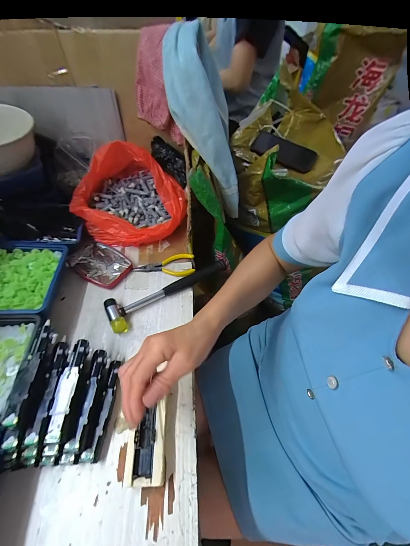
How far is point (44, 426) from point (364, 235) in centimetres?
39.5

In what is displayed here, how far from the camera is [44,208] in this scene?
513 millimetres

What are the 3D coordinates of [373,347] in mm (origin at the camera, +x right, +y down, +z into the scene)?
(147, 65, 210)

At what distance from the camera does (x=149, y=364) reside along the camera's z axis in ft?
0.78

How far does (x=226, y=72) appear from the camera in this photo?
0.85 metres

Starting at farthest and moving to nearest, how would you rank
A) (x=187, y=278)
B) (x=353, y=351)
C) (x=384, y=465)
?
1. (x=187, y=278)
2. (x=353, y=351)
3. (x=384, y=465)

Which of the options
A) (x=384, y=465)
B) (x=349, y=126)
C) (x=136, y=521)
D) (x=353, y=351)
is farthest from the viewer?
(x=349, y=126)

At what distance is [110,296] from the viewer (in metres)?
0.44

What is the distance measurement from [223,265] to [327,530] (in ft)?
1.40

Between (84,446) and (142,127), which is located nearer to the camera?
(84,446)

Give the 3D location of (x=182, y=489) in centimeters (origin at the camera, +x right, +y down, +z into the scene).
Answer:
(-2.6, 25.5, 28.5)

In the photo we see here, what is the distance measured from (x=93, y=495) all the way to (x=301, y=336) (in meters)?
0.30

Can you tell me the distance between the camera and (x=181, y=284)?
45.4 centimetres

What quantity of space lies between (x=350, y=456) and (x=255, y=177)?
50.8 centimetres

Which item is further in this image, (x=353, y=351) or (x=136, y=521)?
(x=136, y=521)

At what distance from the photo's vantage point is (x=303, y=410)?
33.2 cm

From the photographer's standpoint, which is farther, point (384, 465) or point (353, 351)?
point (353, 351)

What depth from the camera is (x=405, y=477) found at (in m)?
0.17

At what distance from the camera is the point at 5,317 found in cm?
36.0

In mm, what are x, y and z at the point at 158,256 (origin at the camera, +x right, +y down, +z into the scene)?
(-98, -34, 506)

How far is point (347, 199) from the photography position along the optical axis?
0.759 ft

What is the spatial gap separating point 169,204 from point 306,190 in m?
0.32

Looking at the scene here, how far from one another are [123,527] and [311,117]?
911mm
